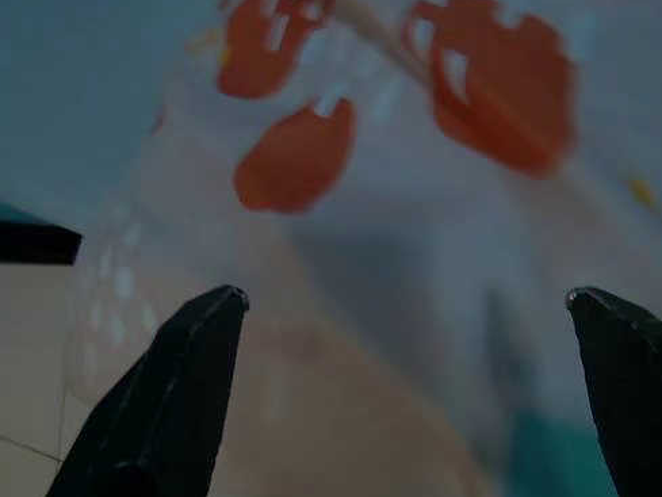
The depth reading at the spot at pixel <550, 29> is 16.4 cm.
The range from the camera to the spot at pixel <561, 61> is 16.0 cm.
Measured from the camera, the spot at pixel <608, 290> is 14.6 cm away.
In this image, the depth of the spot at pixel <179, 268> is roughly 18.7 cm.
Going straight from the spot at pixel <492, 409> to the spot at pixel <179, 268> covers 10.8 cm.
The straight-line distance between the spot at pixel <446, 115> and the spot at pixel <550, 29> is 4.1 cm.
